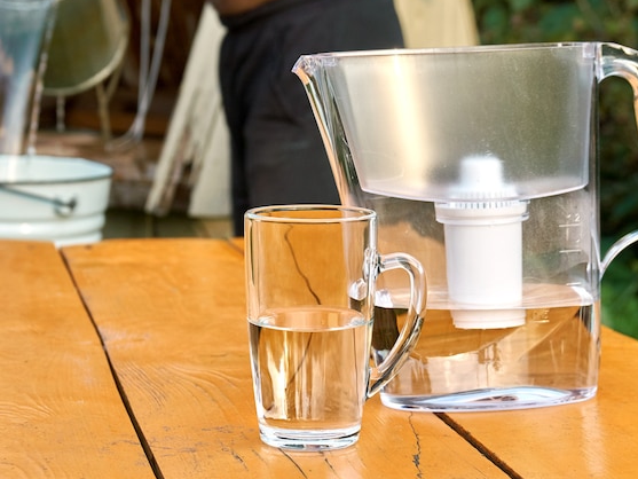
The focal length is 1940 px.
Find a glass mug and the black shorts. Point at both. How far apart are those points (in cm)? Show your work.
Glass mug: pixel (320, 320), depth ≈ 120.3 cm
Black shorts: pixel (281, 94), depth ≈ 272.9 cm
Difference across the image ≈ 20.8 cm
Depth difference = 272.9 - 120.3 = 152.6 cm
Distance = √(difference across the image² + depth difference²) = √(20.8² + 152.6²) = 154.0 cm
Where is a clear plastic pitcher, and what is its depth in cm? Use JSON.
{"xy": [490, 204], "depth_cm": 130.1}
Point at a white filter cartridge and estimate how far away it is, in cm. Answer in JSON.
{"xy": [483, 249], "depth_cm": 130.3}
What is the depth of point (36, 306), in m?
1.683
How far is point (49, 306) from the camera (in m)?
1.684
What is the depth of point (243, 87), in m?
2.842
